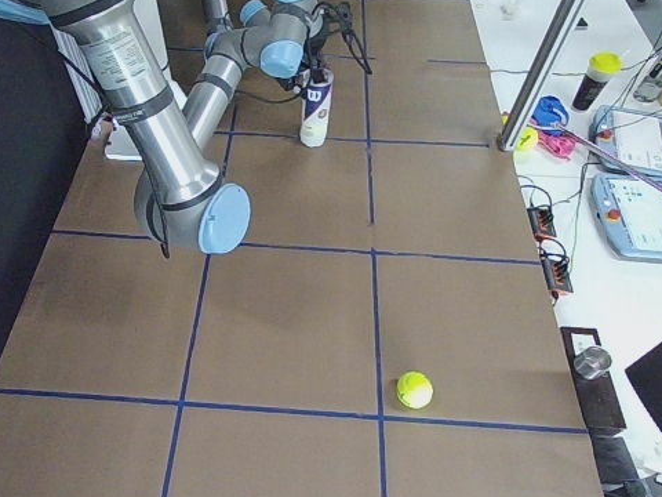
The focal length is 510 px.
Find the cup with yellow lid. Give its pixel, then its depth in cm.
(602, 65), 156.2 cm
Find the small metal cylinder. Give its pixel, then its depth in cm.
(590, 363), 107.9 cm
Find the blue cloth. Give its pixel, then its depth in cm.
(550, 111), 167.7 cm
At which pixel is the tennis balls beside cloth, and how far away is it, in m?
(527, 140), 1.549 m
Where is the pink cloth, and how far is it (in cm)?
(563, 147), 157.2 cm
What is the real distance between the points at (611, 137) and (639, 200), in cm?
24.6
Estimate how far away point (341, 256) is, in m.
1.23
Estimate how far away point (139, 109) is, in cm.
70.1
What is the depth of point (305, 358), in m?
1.08
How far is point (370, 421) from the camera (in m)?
1.00
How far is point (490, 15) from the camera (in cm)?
204.5
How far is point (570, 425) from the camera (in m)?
0.99
